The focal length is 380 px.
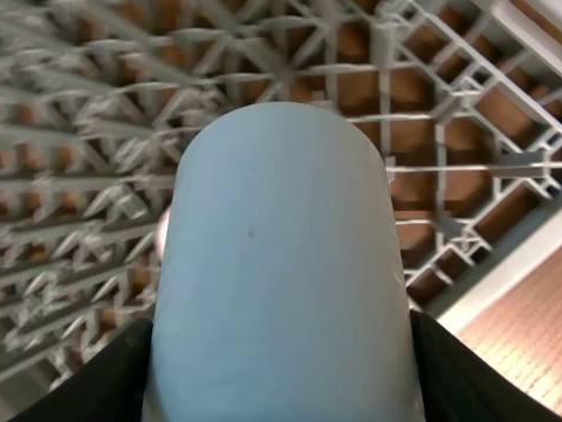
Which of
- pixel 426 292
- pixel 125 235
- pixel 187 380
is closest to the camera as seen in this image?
pixel 187 380

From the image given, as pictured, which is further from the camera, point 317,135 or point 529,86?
point 529,86

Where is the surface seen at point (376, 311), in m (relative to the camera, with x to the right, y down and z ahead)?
(0.020, 0.021, 0.080)

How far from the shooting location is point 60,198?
0.349 metres

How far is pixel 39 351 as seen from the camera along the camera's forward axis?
33.7 centimetres

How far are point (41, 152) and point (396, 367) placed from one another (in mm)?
368

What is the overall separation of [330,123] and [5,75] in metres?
0.368

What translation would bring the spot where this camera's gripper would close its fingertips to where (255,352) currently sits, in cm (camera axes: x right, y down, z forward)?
(-0.7, -0.8, -2.4)

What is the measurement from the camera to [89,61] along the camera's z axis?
0.324 m

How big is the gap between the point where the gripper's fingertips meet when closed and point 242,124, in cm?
5.8

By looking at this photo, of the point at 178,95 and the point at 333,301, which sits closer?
the point at 333,301

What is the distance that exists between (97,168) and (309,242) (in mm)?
304

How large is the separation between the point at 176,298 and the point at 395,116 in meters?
0.235

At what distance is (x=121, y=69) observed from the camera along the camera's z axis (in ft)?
1.052

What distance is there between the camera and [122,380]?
0.238 ft

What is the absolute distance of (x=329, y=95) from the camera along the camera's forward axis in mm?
283

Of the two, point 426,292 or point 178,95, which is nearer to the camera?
point 426,292

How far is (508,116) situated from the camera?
0.255 metres

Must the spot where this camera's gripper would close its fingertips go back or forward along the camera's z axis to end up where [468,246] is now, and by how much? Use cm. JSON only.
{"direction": "forward", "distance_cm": 16.8}

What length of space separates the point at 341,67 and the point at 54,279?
31.3 cm

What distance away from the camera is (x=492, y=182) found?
0.862 ft

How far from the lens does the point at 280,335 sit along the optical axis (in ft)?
0.236

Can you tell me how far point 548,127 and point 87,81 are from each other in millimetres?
352

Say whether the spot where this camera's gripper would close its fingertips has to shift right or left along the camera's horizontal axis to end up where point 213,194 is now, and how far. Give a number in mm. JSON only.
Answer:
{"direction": "left", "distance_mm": 18}

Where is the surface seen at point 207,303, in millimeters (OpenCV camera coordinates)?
(-15, 19, 78)

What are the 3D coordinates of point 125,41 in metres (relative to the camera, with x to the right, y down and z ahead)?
(-0.126, -0.138, 0.310)

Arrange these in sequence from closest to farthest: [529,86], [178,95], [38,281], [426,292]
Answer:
[529,86], [426,292], [178,95], [38,281]
